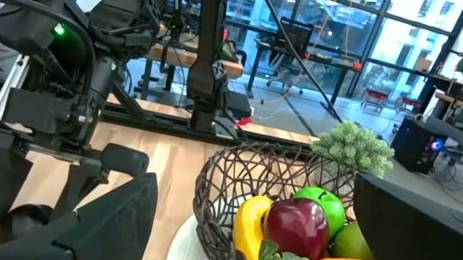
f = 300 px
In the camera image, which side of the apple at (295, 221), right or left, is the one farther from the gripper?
right
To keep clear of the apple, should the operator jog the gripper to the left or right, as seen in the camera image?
left
